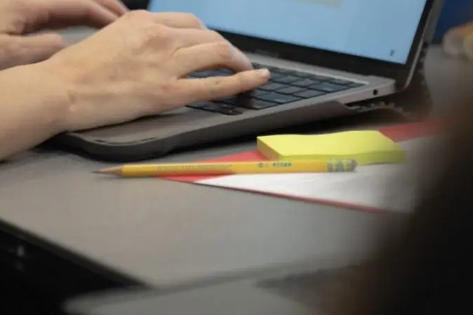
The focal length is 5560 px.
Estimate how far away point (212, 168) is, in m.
3.543
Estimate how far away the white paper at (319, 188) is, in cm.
352.0
